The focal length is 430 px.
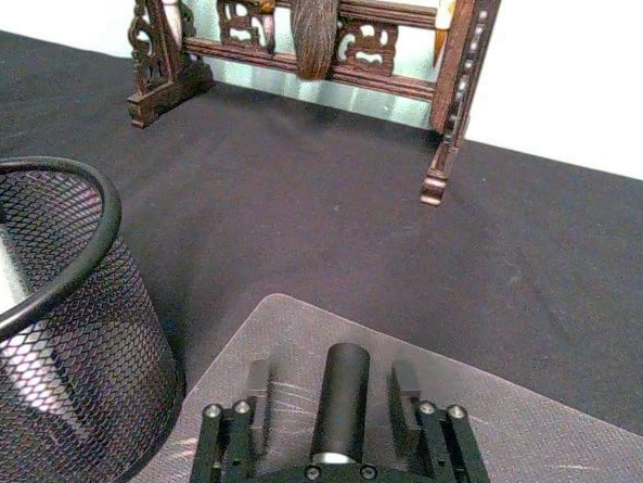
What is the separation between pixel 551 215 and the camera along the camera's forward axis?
278 millimetres

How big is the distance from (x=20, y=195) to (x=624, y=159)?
1.190 ft

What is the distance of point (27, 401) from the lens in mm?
113

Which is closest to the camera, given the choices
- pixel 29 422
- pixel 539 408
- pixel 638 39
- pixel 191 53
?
pixel 29 422

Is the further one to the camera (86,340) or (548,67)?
(548,67)

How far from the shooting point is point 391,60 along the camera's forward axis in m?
0.29

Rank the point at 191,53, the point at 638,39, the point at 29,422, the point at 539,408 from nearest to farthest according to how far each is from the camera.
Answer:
the point at 29,422
the point at 539,408
the point at 638,39
the point at 191,53

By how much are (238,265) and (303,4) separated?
16.2cm

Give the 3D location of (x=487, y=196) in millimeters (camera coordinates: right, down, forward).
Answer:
(113, -30, 292)

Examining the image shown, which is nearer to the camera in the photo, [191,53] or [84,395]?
[84,395]

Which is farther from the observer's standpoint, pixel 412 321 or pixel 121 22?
pixel 121 22

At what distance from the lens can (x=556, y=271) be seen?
0.24 m

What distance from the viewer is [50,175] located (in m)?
0.15

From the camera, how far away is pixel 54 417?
0.400 ft

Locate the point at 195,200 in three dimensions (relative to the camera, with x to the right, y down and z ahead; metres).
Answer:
(-0.085, -0.028, 0.285)

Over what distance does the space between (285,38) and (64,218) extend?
0.796ft

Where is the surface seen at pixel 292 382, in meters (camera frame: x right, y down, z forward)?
(-0.013, 0.062, 0.188)

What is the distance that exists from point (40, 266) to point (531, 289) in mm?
230

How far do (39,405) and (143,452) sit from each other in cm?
5.5

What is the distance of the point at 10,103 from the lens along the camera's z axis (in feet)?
1.26

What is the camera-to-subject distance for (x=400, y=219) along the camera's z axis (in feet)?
0.90

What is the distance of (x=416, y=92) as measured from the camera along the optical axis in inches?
11.39

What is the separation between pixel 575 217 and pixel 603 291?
6.3cm
